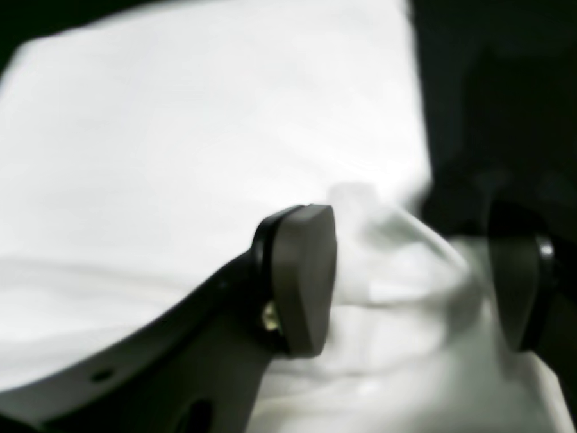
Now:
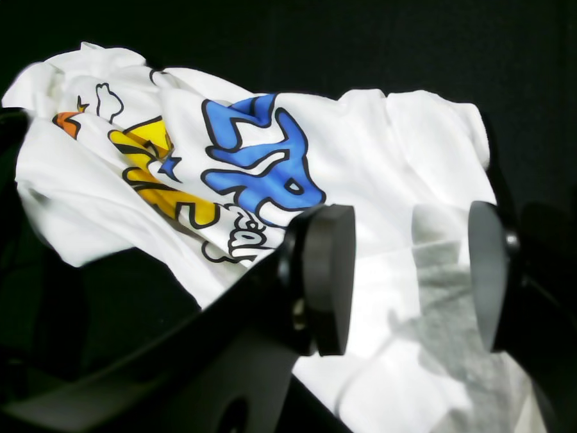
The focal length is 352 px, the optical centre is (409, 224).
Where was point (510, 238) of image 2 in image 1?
on the gripper
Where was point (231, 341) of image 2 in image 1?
on the gripper
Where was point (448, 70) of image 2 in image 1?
out of view
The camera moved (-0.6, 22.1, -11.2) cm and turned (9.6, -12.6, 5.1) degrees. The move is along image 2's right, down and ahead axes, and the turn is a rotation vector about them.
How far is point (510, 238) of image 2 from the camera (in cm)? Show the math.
Match in image 1: it moves with the camera, so can't triangulate
Depth: about 7.8 cm
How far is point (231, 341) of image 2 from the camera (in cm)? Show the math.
Match in image 1: it moves with the camera, so can't triangulate
Depth: about 6.0 cm
